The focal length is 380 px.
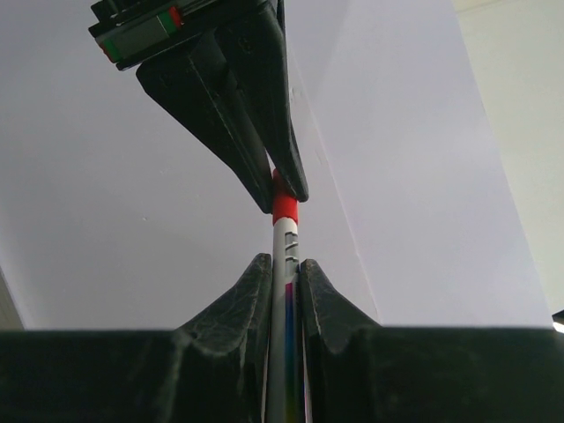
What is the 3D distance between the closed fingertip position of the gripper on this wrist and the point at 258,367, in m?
0.065

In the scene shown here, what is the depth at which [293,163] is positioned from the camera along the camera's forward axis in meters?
0.163

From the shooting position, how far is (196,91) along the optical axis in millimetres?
147

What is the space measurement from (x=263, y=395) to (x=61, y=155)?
0.696m

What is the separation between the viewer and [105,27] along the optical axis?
0.447 feet

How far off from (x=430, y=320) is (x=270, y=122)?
70.6 centimetres

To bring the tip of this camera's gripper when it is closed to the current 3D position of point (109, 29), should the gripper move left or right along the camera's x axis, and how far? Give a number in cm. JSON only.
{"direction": "left", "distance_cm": 6.2}

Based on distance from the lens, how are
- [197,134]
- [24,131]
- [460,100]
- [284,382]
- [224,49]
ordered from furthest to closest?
1. [460,100]
2. [24,131]
3. [197,134]
4. [224,49]
5. [284,382]

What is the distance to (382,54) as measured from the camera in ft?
2.396

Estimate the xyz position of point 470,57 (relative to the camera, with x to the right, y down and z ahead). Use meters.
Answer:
(0.379, -0.309, 0.754)

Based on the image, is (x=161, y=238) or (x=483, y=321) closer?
(x=161, y=238)

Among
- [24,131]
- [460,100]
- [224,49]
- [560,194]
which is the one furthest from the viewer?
[560,194]

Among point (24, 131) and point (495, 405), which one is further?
point (24, 131)

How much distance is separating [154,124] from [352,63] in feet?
1.264

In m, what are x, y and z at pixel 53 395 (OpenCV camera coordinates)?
(-0.018, 0.015, 0.031)

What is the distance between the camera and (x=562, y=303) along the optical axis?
2.664ft

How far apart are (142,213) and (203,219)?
0.107m

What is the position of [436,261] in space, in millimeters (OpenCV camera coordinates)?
(306, 98, 741)

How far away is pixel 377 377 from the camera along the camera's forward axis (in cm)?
3.3

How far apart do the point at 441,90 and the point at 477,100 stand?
0.080 meters

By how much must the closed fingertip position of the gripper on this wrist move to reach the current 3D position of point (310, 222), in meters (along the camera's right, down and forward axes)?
(0.053, 0.001, 0.563)

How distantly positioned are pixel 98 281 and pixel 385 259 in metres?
0.527

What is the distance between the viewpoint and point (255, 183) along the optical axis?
0.552 ft

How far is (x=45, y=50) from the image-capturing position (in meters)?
0.662

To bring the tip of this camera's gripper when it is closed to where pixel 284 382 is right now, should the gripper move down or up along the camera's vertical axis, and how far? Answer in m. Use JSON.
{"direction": "down", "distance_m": 0.025}

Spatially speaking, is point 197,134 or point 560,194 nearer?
point 197,134

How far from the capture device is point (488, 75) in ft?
2.616
